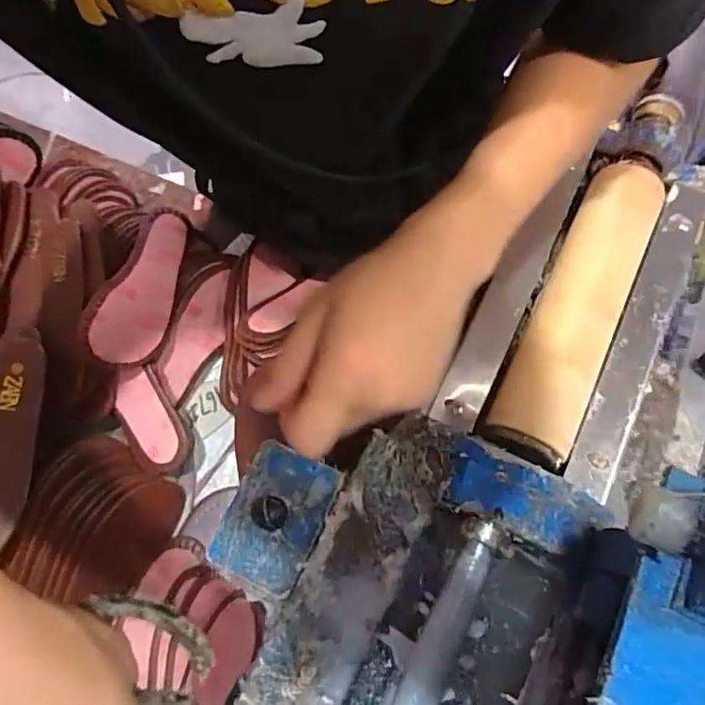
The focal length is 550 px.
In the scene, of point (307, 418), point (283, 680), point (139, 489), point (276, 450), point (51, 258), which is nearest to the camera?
point (307, 418)

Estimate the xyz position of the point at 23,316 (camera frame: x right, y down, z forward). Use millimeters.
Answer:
(-351, -38, 591)

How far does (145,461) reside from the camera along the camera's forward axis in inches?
22.94

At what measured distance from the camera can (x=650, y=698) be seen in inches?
6.98

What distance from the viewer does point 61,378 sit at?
0.558 meters

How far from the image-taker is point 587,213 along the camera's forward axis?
1.374 feet

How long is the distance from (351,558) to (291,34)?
0.288 m

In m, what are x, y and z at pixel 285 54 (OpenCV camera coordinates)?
(-0.033, -0.148, 0.277)

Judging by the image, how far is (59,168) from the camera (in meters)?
0.699

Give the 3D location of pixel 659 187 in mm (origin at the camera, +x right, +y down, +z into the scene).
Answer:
(237, -128, 428)

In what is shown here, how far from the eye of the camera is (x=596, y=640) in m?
0.288

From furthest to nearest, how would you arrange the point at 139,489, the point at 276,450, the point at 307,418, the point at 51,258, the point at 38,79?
1. the point at 38,79
2. the point at 51,258
3. the point at 139,489
4. the point at 276,450
5. the point at 307,418

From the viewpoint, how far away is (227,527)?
0.355 metres

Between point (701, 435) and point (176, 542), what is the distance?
1.892 ft

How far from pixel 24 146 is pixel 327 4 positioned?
57.1cm

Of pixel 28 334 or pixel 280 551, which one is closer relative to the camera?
pixel 280 551

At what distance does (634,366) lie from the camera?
0.385m

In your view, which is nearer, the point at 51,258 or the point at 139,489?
the point at 139,489

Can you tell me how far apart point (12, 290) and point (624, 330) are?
600 millimetres

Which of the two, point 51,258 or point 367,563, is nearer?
point 367,563

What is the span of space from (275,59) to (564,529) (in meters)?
0.303

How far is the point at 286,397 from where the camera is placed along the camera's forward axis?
0.292 m

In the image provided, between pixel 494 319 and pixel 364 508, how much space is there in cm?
16.0
